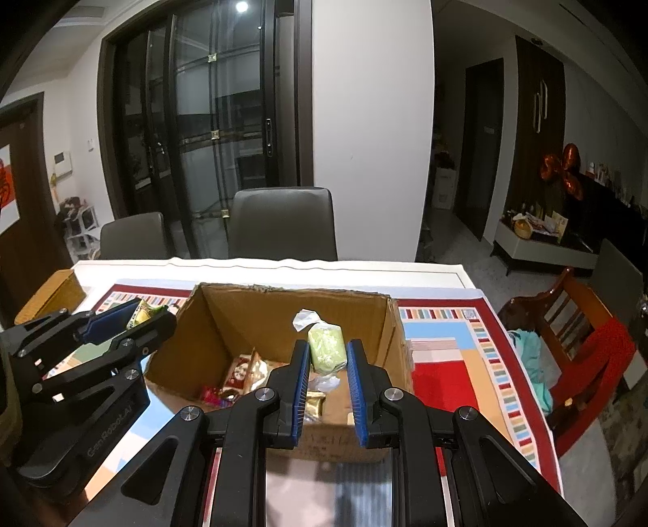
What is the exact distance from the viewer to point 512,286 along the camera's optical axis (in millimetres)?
1697

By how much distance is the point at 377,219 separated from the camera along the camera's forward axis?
4.270 feet

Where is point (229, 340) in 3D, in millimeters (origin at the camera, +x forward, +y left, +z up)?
(331, 140, -88)

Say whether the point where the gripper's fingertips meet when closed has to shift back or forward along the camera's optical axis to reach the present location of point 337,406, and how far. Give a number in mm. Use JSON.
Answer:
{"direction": "forward", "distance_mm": 165}

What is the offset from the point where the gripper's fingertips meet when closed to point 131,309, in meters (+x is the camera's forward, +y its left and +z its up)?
(0.004, 0.137, 0.016)

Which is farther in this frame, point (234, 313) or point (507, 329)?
point (507, 329)

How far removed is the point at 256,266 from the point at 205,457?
56.9 centimetres

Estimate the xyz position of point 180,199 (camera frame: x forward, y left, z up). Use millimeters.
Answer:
(1383, 968, 524)

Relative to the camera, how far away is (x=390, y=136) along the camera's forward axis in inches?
40.97

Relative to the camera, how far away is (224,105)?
1060 mm

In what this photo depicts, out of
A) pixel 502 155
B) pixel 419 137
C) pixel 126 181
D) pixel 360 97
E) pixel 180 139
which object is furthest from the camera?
pixel 502 155

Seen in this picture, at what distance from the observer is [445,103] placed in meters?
2.650

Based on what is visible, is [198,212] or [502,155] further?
[502,155]

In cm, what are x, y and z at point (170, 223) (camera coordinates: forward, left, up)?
(155.4, 116.5, 40.8)

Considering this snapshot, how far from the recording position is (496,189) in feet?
6.456

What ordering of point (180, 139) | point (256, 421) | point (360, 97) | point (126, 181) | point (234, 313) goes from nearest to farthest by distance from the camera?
point (256, 421), point (234, 313), point (360, 97), point (180, 139), point (126, 181)

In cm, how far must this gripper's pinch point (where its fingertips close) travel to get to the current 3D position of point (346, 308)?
14.6

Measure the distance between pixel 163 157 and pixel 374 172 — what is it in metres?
1.360

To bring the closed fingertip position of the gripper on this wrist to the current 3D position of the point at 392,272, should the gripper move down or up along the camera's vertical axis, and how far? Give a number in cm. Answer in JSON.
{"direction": "up", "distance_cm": 5.3}

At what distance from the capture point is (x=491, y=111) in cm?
177.1

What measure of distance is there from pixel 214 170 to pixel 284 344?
4.517 feet

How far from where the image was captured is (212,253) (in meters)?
1.662

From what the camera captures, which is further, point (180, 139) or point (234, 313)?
point (180, 139)

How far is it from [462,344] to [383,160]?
1.015m

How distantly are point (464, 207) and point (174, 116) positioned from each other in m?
3.202

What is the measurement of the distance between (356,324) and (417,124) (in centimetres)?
113.8

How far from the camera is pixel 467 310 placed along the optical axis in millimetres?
455
